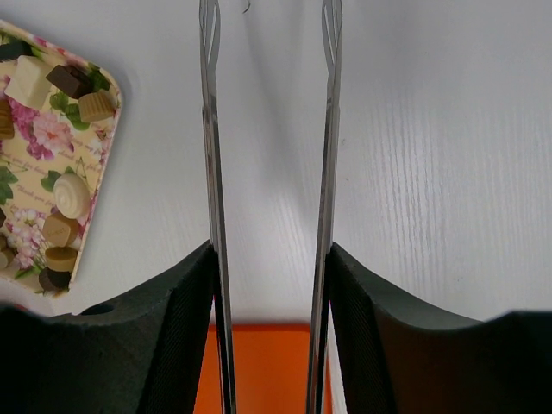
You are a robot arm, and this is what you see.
A grasp on the tan chocolate at (60,230) requires a jaw opening of about 0.03 m.
The real-world distance between the floral tray at (53,144) and the tan chocolate at (60,230) is approximately 0.07 m.
The camera depth at the floral tray at (53,144) is 0.27 m.
